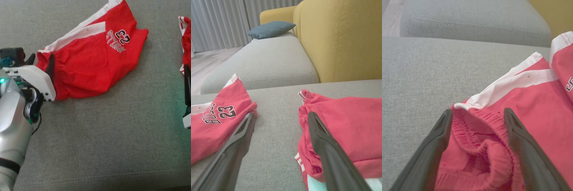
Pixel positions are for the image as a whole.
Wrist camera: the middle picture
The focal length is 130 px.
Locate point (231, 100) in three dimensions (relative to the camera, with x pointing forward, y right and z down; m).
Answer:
(0.276, -0.117, 0.011)

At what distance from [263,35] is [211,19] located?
2686 millimetres

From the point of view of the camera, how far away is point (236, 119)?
0.734 ft

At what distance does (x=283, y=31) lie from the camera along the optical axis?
5.174 ft

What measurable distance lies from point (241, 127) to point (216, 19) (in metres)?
4.096

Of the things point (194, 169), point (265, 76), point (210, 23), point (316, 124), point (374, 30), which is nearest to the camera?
point (316, 124)

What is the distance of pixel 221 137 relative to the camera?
18.9 centimetres

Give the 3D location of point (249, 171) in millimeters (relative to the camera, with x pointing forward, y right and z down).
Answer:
(163, -48, 100)

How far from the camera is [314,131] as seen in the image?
0.087m

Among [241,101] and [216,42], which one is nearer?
[241,101]

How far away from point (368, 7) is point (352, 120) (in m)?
0.378

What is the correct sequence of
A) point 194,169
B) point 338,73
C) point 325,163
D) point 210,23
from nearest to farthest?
point 325,163 → point 194,169 → point 338,73 → point 210,23

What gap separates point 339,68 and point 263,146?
407 mm

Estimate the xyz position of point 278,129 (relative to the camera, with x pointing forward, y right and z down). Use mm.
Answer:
(220, -14, 59)

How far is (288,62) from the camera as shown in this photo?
639 mm

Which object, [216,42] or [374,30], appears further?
[216,42]

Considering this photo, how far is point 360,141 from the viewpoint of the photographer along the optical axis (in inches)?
5.84

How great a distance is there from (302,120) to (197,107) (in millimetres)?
243

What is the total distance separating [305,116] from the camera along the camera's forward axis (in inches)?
7.78

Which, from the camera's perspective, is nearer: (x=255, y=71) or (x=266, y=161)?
(x=266, y=161)

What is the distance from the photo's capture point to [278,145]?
19.2 centimetres

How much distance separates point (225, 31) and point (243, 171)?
399.1cm

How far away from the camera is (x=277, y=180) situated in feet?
0.493
